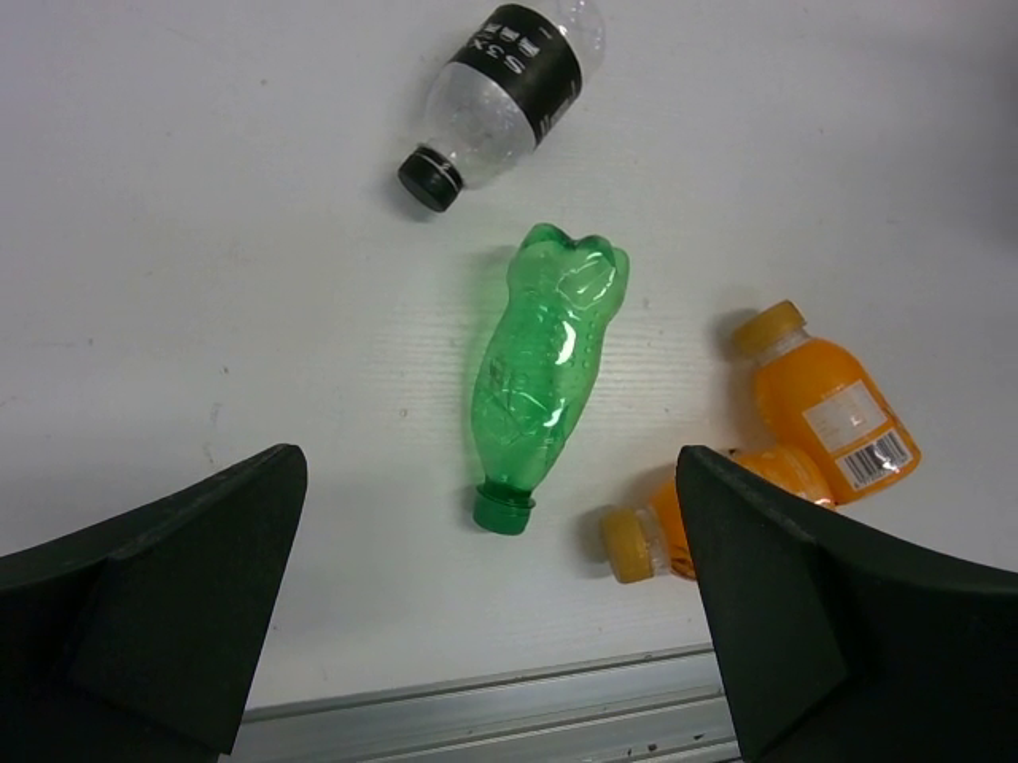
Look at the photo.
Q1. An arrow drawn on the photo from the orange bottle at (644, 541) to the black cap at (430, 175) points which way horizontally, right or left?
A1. left

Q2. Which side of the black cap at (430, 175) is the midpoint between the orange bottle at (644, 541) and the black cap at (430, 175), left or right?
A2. right

